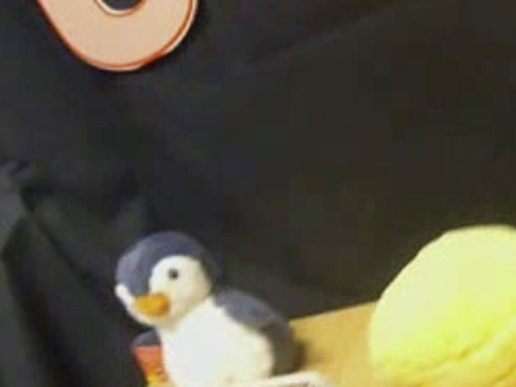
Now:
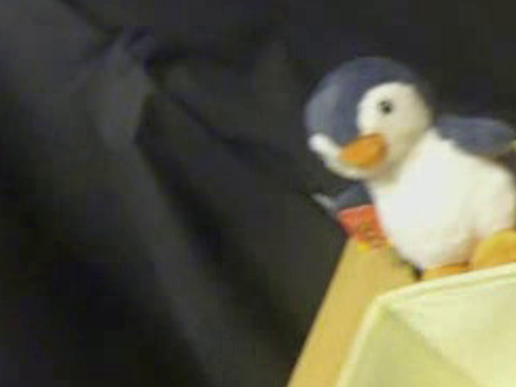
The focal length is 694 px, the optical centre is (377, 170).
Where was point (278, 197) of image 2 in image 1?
[112, 330]
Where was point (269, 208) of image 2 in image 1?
[104, 338]
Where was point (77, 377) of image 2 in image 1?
out of view
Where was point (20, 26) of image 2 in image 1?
out of view
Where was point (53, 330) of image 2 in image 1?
out of view
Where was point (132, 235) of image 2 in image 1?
out of view
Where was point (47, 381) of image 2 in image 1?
out of view
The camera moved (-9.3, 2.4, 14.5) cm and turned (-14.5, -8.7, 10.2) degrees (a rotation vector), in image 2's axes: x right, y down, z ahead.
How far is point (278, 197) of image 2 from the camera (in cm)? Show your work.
Match in image 1: (112, 330)
Lens distortion: too large to triangulate
Depth by eye ~ 98.0 cm
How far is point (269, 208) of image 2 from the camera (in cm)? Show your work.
Match in image 1: (104, 338)
Lens distortion: too large to triangulate
Depth by eye ~ 97.4 cm
